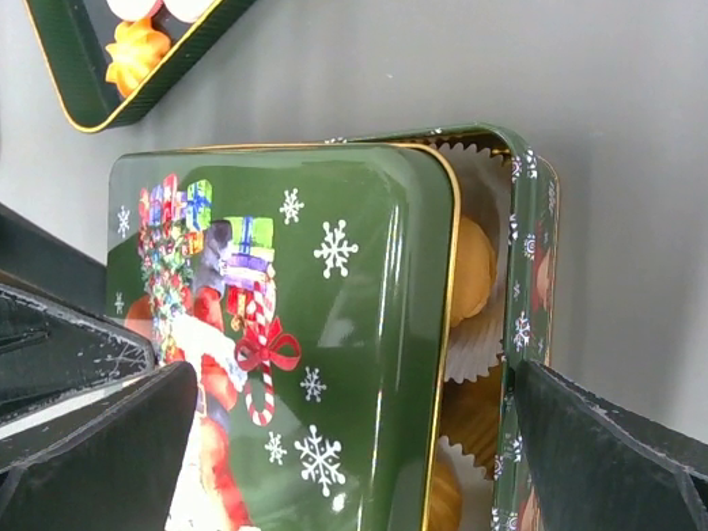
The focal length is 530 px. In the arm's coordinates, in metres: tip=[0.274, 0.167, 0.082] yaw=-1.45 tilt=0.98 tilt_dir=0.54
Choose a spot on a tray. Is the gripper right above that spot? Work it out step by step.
Tray: pixel (69, 65)
Going straight down, the gripper lands at: (353, 372)
Error right in the image ~ -0.222 m
Error up in the image ~ 0.151 m
Image right, in the arm's axes = (cos(yaw), sin(yaw)) = (cos(-1.45), sin(-1.45)) = (0.121, -0.993)
Image up, in the arm's axes = (-sin(yaw), cos(yaw)) = (0.993, 0.121)
Move = error right * image right + error up * image up = -0.222 * (0.121, -0.993) + 0.151 * (0.993, 0.121) = (0.123, 0.239) m
New position = tip + move = (0.274, 0.167) + (0.123, 0.239) = (0.397, 0.406) m
Distance to move = sqrt(0.123**2 + 0.239**2) = 0.269 m
Lined up (within 0.02 m)? 0.269 >= 0.02, so no
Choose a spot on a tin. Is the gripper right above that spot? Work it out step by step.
Tin: pixel (523, 311)
Going straight down, the gripper lands at: (353, 372)
Error right in the image ~ 0.044 m
Error up in the image ~ 0.018 m
Image right, in the arm's axes = (cos(yaw), sin(yaw)) = (cos(-1.45), sin(-1.45)) = (0.121, -0.993)
Image up, in the arm's axes = (-sin(yaw), cos(yaw)) = (0.993, 0.121)
Move = error right * image right + error up * image up = 0.044 * (0.121, -0.993) + 0.018 * (0.993, 0.121) = (0.023, -0.042) m
New position = tip + move = (0.274, 0.167) + (0.023, -0.042) = (0.297, 0.125) m
Distance to move = sqrt(0.023**2 + (-0.042)**2) = 0.048 m
Lined up (within 0.02 m)? 0.048 >= 0.02, so no
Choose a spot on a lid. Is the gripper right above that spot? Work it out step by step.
Lid: pixel (355, 311)
Going straight down, the gripper lands at: (353, 372)
Error right in the image ~ 0.012 m
Error up in the image ~ 0.018 m
Image right, in the arm's axes = (cos(yaw), sin(yaw)) = (cos(-1.45), sin(-1.45)) = (0.121, -0.993)
Image up, in the arm's axes = (-sin(yaw), cos(yaw)) = (0.993, 0.121)
Move = error right * image right + error up * image up = 0.012 * (0.121, -0.993) + 0.018 * (0.993, 0.121) = (0.019, -0.010) m
New position = tip + move = (0.274, 0.167) + (0.019, -0.010) = (0.293, 0.157) m
Distance to move = sqrt(0.019**2 + (-0.010)**2) = 0.021 m
Lined up (within 0.02 m)? 0.021 >= 0.02, so no
